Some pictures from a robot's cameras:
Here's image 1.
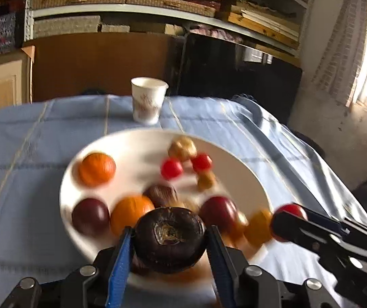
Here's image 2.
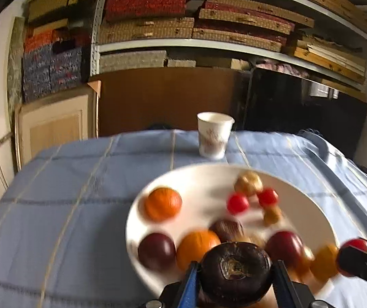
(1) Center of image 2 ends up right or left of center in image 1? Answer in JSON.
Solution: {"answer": "left"}
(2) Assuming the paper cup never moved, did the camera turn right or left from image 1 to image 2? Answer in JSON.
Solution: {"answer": "left"}
